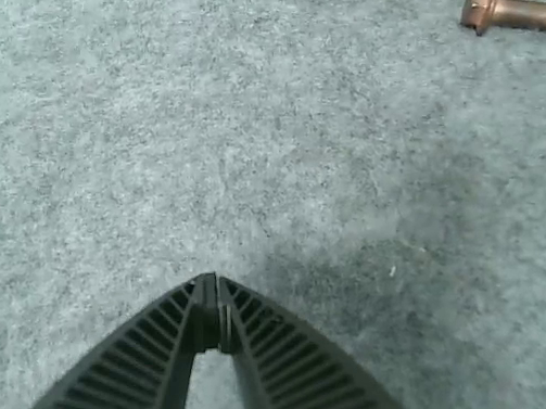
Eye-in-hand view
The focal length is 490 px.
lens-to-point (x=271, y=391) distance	3.5 in
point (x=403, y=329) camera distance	5.5 in
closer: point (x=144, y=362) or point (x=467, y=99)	point (x=144, y=362)
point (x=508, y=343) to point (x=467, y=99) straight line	2.9 in
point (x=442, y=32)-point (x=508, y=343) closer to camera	point (x=508, y=343)
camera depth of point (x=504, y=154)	6.1 in
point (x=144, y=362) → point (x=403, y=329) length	2.9 in
